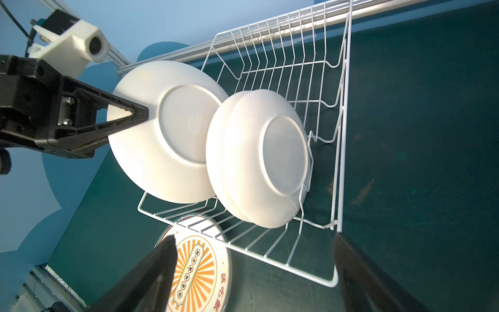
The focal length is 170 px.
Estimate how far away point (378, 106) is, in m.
0.340
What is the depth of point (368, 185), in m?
0.291
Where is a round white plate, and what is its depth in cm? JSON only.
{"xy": [160, 148], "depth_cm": 19.9}
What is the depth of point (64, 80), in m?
0.165
